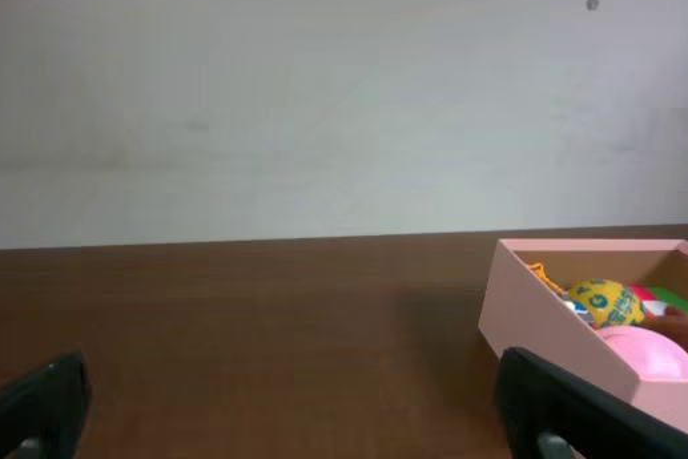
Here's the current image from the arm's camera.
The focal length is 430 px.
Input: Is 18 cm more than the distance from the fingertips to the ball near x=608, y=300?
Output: nope
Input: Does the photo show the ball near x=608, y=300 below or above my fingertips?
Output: above
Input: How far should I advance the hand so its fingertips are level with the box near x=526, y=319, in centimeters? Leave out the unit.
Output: 22.3
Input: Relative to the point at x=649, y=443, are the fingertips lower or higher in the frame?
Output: higher
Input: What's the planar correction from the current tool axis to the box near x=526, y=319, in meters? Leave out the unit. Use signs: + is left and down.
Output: -0.199, 0.167
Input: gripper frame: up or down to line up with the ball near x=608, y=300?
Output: down
